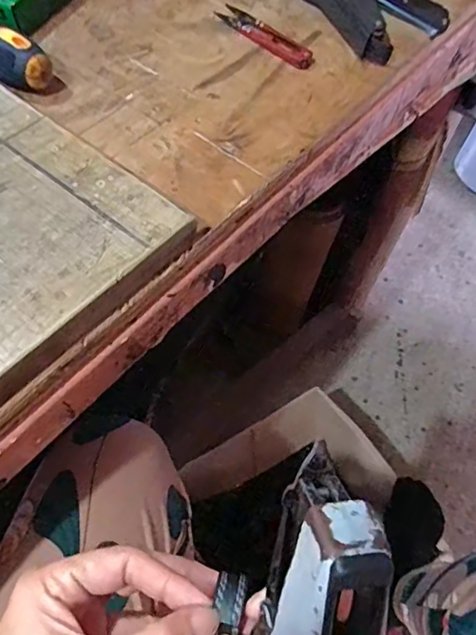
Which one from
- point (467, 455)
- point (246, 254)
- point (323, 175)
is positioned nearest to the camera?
point (246, 254)

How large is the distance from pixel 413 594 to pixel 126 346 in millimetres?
441

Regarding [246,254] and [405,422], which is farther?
[405,422]

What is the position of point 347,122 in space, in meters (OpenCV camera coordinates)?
(0.084, -0.151, 0.417)

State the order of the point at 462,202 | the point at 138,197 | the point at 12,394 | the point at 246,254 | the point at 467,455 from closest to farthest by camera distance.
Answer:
the point at 12,394, the point at 138,197, the point at 246,254, the point at 467,455, the point at 462,202

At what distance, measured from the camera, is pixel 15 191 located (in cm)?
30.9

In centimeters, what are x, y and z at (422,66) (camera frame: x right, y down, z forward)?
(16.8, -22.9, 49.2)

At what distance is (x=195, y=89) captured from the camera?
0.41 meters

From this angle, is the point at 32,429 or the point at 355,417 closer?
the point at 32,429

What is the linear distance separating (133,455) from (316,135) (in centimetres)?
28.8

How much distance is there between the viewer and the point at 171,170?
361 mm

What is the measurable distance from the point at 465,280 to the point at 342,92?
110.2 cm

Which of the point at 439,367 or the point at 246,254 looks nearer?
the point at 246,254

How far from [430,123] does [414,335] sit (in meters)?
0.61

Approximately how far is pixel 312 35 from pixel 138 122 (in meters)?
0.19

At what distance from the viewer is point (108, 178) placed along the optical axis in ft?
1.05

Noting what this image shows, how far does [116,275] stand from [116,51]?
0.799ft

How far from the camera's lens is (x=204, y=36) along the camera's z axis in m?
0.45

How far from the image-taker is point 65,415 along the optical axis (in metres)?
0.31

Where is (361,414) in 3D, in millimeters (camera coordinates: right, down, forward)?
(267, 211, 1155)

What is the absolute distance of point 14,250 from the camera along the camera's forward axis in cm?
28.5

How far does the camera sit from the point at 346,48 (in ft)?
1.50

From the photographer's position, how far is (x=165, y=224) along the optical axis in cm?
30.2
